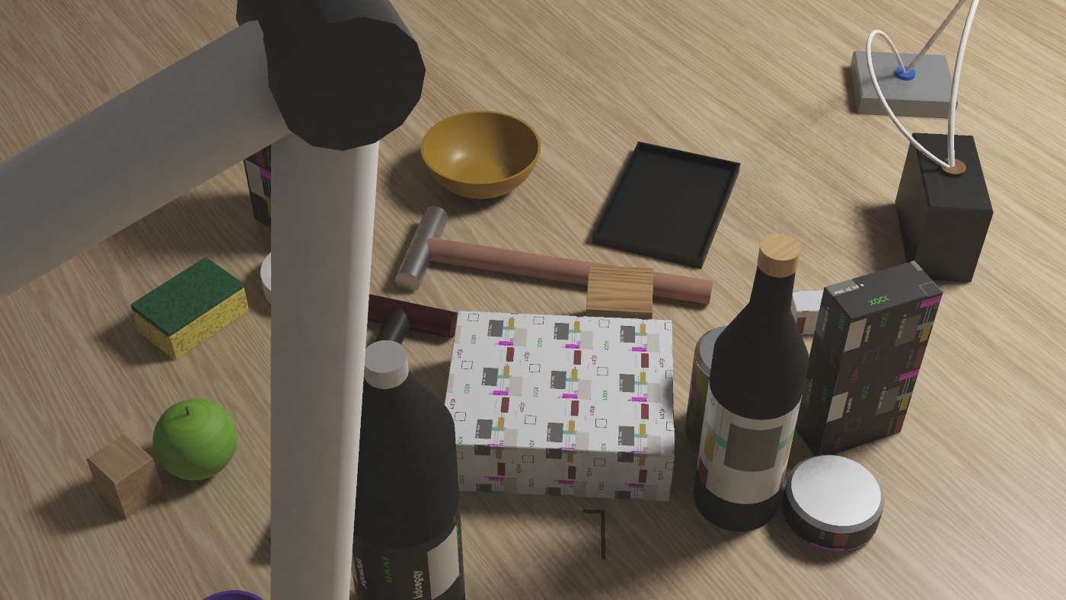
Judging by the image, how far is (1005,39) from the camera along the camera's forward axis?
1712 mm

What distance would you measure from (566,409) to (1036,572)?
0.43 m

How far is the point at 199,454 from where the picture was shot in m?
1.14

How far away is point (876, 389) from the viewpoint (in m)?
1.16

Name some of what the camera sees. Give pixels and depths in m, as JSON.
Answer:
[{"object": "bottle", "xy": [753, 398], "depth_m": 1.026}, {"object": "can", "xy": [833, 502], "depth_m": 1.125}]

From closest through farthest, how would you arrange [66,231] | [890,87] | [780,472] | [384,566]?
[66,231] < [384,566] < [780,472] < [890,87]

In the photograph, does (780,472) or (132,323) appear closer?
(780,472)

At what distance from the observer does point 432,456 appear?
35.41 inches

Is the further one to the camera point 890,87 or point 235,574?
point 890,87

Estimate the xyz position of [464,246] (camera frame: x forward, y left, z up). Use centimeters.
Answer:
(137.8, 7.3, 5.7)

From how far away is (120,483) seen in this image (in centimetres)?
112.4

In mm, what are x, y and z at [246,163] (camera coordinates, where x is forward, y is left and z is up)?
(1391, 306, 146)

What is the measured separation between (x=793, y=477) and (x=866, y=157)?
52.8 cm

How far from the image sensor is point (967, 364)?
1.29m

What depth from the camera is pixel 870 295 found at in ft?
3.60

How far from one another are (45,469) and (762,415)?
652 mm

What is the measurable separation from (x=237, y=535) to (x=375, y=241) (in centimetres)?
39.9

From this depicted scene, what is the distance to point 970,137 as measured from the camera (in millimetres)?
1394
